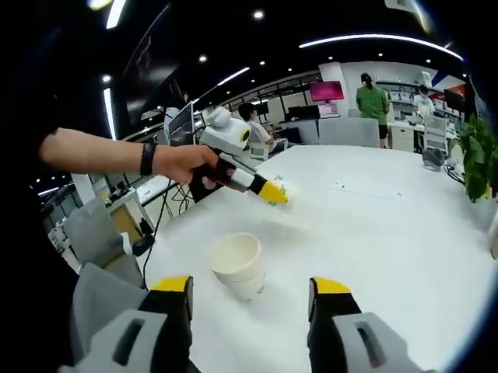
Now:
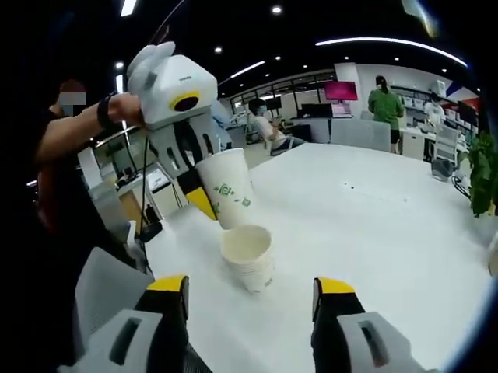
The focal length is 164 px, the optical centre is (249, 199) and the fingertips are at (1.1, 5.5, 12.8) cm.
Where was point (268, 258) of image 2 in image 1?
[258, 266]
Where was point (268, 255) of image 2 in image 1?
[257, 262]
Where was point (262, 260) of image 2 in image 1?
[251, 268]
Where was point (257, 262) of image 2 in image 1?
[246, 270]
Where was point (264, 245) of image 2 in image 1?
[252, 253]
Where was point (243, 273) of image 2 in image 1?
[233, 282]
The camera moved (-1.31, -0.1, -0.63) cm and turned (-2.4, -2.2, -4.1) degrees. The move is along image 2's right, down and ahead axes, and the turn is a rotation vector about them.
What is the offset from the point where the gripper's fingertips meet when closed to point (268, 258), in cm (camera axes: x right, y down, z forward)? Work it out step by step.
Same point in image 1: (258, 266)
Lens distortion: small
With the camera's turn undone = (258, 266) rotated by (2.4, 2.2, 4.1) degrees = (260, 259)
Disparity in x = 260 − 268 = -8 px, too small to triangulate
Estimated depth ≈ 20.3 cm
Right of the camera ≈ 2.5 cm
Down from the camera ≈ 7.7 cm
From the fingertips = (right, down, depth) − fingertips = (2.5, 7.7, 20.3) − (1.1, 5.5, 12.8) = (1.4, 2.2, 7.5) cm
Is that point where the fingertips would close? no
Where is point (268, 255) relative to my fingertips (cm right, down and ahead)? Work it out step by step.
Same point in image 1: (257, 262)
Lens distortion: small
With the camera's turn undone = (257, 262) rotated by (2.4, 2.2, 4.1) degrees = (259, 255)
Disparity in x = 259 − 268 = -9 px, too small to triangulate
Estimated depth ≈ 19.9 cm
Right of the camera ≈ 2.3 cm
Down from the camera ≈ 7.1 cm
From the fingertips = (right, down, depth) − fingertips = (2.3, 7.1, 19.9) − (1.1, 5.5, 12.8) = (1.2, 1.6, 7.1) cm
Is that point where the fingertips would close? no
